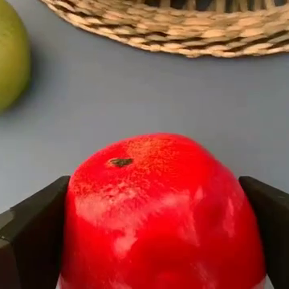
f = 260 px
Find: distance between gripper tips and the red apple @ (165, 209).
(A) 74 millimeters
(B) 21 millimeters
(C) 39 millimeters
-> (C)
